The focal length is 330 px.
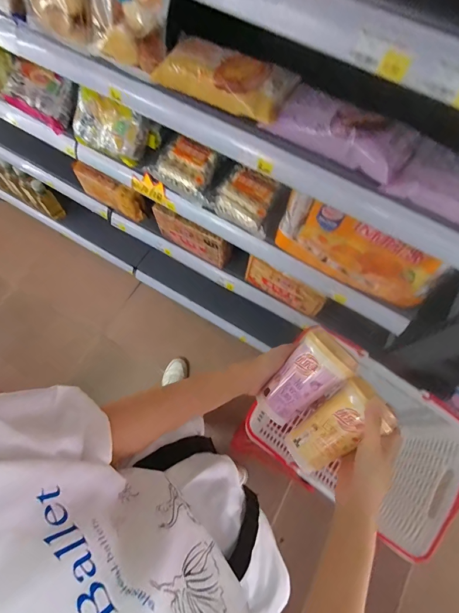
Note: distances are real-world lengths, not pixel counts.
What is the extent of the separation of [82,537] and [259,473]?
1.140m

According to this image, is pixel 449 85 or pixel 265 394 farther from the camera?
pixel 265 394

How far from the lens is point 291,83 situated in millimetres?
483

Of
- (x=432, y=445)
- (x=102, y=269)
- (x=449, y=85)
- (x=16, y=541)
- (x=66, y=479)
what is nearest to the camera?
(x=16, y=541)

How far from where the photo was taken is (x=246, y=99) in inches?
18.76

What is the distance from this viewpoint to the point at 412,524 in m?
0.696

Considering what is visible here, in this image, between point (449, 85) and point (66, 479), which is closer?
point (66, 479)

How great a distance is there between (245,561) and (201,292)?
3.605ft

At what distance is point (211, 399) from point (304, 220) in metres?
0.370

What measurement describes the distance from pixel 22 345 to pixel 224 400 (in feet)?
5.043

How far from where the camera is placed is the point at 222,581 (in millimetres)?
338

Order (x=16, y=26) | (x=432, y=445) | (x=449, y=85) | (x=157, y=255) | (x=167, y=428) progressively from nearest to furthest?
(x=449, y=85)
(x=167, y=428)
(x=16, y=26)
(x=432, y=445)
(x=157, y=255)

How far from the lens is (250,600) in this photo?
408 mm

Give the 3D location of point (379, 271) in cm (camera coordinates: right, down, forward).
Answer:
(27.1, -6.4, 59.7)

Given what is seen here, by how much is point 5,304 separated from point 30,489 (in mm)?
1645

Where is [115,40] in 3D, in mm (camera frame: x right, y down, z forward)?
(-173, -405, 502)

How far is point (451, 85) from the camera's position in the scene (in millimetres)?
309

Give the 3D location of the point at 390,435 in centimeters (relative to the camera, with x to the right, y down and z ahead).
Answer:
(20.6, 16.6, 42.3)

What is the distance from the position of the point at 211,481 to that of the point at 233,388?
0.431 feet

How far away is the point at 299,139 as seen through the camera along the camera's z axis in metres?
0.473

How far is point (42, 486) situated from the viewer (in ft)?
0.814

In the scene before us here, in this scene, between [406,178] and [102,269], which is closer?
[406,178]

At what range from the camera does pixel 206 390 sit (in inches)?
17.68
